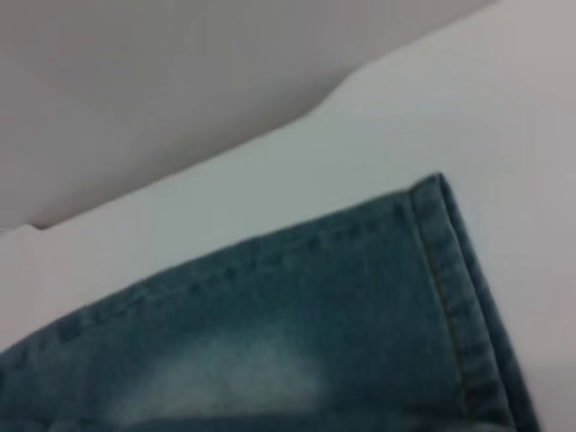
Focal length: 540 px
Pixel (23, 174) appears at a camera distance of 51 centimeters.
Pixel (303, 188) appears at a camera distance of 35 centimeters.
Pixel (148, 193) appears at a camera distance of 46 centimeters.
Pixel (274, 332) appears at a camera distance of 31 centimeters.
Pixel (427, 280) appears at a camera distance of 27 centimeters.
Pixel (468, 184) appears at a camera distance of 28 centimeters.
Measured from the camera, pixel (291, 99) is 42 centimeters away.
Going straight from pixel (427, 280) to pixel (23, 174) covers 40 centimeters.
